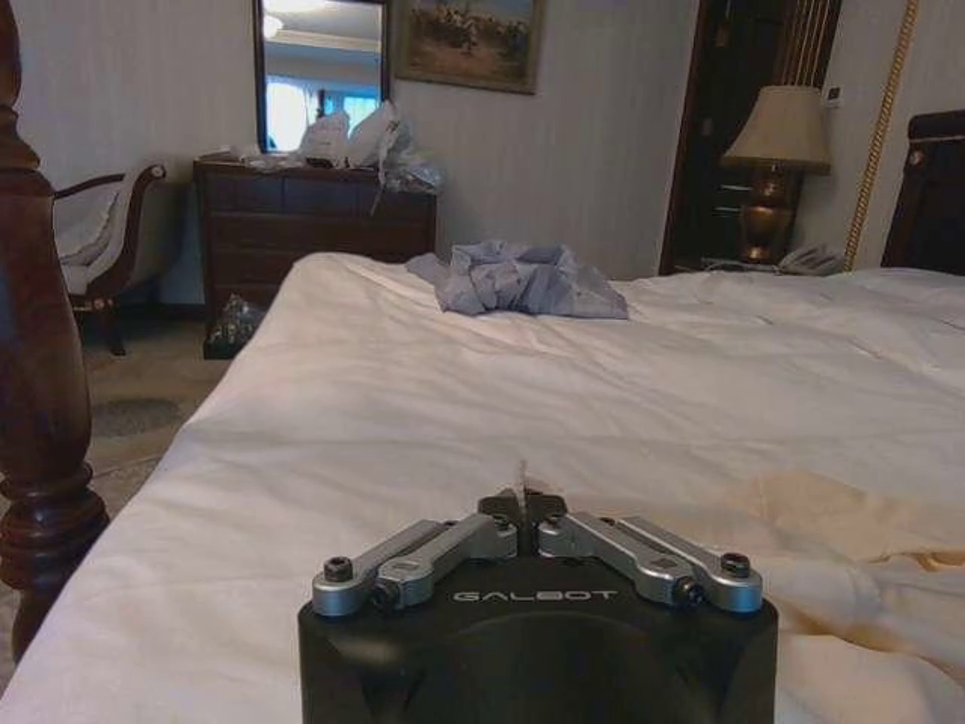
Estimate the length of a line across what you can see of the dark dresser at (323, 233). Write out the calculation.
True size ~ 115.4 cm
Opposite edges: (202, 243), (435, 224)
Apparent size = sqrt((435 - 202)**2 + (243 - 224)**2) = 234 px
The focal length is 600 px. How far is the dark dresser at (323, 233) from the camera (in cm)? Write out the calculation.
Depth = focal length * true size / apparent size = 600 * 115.4 / 234 = 295.9 cm
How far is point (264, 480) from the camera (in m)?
0.462
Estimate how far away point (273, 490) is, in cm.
44.7
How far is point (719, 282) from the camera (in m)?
1.633
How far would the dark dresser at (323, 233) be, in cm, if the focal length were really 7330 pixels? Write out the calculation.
Depth = focal length * true size / apparent size = 7330 * 115.4 / 234 = 3614.9 cm
